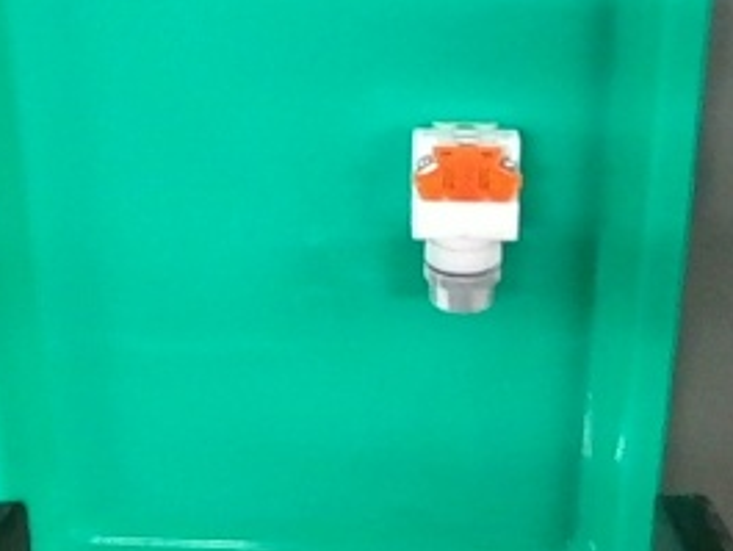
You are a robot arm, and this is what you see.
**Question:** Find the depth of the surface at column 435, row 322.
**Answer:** 41.7 centimetres

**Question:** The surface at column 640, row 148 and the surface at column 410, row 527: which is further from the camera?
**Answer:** The surface at column 410, row 527

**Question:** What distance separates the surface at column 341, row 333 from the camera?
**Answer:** 42.2 centimetres

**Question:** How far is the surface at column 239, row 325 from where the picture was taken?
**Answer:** 42.3 centimetres

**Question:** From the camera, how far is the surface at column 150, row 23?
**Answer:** 37.5 centimetres

